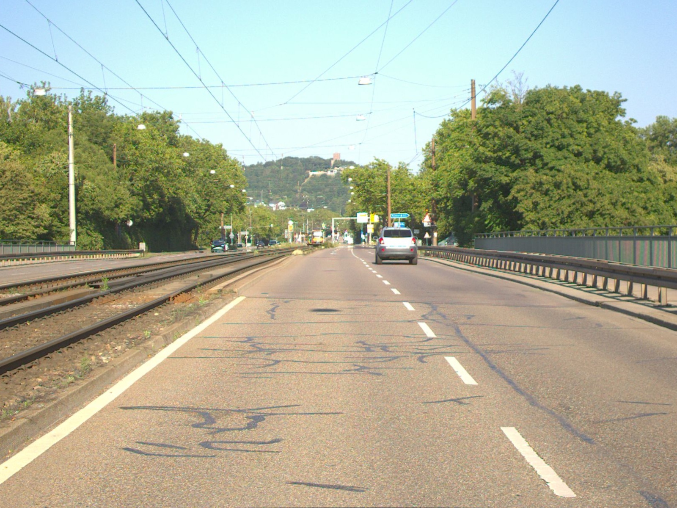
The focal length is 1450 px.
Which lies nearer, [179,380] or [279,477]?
[279,477]

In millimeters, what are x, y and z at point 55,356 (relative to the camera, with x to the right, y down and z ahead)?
(-3099, 1110, 15909)

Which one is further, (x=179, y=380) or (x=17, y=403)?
(x=179, y=380)

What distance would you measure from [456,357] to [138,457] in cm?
775

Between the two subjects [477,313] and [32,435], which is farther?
[477,313]

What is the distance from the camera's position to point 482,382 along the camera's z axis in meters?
14.5

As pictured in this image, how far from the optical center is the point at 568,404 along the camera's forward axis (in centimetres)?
1283

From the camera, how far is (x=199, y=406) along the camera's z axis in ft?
41.0

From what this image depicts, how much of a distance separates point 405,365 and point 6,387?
15.8 ft

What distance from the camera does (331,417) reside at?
11828 millimetres

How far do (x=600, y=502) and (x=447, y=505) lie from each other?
2.92 feet

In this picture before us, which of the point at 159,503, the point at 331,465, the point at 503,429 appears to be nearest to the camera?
the point at 159,503

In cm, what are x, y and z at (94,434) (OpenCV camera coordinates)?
(-183, 134, 1091)

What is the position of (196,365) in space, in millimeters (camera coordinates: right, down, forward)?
(-1572, 1226, 16107)

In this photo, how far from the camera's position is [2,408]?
1141cm

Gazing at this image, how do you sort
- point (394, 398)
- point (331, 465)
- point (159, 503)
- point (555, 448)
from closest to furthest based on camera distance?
1. point (159, 503)
2. point (331, 465)
3. point (555, 448)
4. point (394, 398)

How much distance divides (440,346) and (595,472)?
30.9ft

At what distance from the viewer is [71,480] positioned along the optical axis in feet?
29.0

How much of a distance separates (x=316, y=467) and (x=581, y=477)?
1717mm

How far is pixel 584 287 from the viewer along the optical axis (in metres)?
32.5

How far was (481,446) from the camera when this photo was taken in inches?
409

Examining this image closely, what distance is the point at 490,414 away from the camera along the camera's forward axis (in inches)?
474

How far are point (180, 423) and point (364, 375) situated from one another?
3.84 m
